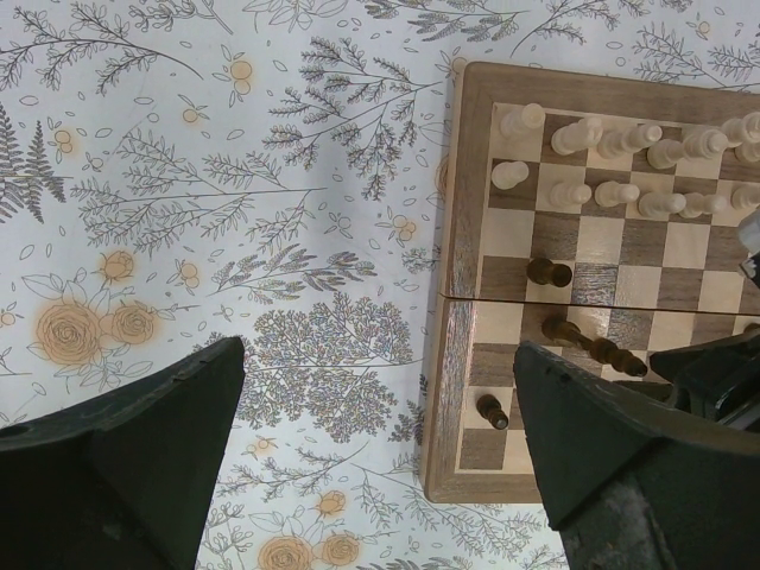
**Question:** If you push the pale pawn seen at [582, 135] sideways from its left side, as seen from the camera, does it move toward the gripper or away from the gripper?
**Answer:** away from the gripper

**Question:** If you counted objects on each side of the photo's vertical midline, which side's count, left or right, would include the pale pawn?
**Answer:** right

